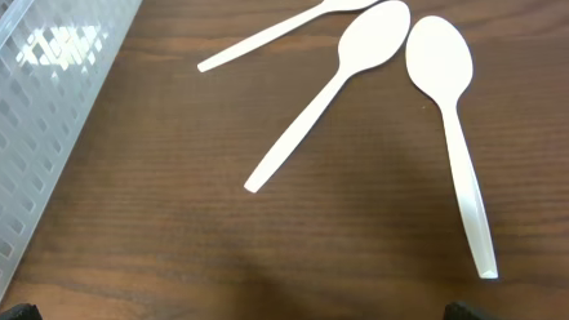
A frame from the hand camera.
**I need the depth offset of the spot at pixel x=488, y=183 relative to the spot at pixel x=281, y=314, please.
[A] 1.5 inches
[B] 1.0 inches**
A

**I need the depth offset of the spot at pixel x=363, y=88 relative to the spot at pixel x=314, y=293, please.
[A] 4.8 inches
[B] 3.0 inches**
B

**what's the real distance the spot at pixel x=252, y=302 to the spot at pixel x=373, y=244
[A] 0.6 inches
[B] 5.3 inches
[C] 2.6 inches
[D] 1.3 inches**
C

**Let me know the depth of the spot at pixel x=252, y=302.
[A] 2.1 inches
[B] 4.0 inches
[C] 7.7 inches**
C

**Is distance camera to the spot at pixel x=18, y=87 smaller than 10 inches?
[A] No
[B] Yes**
B

